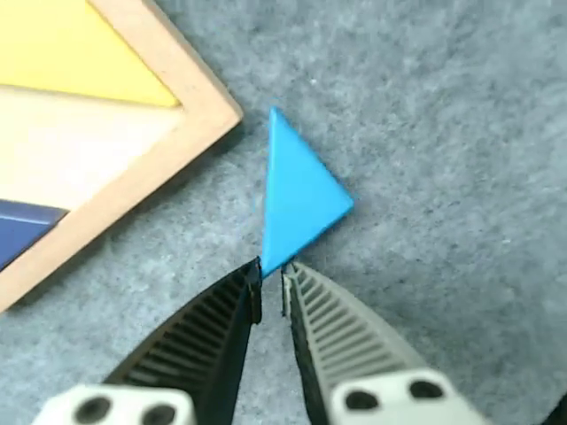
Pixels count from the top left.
How much distance separates the camera from the spot at (199, 192)? Answer in a sentence.
Relative to the camera, the spot at (199, 192) sits at a depth of 4.8 in.
Report the point-to-point distance between the light blue triangle at (299, 195) and the spot at (199, 192). Answer in a sentence.
The estimated distance from the spot at (199, 192) to the light blue triangle at (299, 195) is 1.3 in.
How far does the light blue triangle at (299, 195) lie from the point of view of this shot? Answer in a sentence.
The estimated depth of the light blue triangle at (299, 195) from the camera is 4.3 in.
